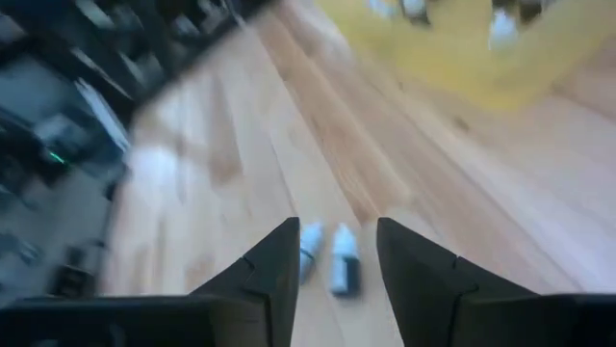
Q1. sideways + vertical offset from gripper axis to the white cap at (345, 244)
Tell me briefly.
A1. It's 0.013 m to the right and 0.062 m down.

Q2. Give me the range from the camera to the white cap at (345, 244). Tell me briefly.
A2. 0.211 m, roughly.

